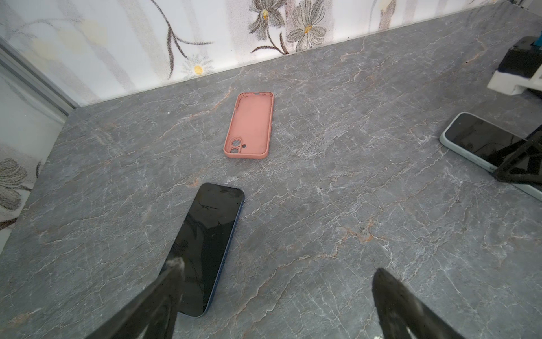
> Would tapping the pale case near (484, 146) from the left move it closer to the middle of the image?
no
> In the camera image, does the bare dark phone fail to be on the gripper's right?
yes
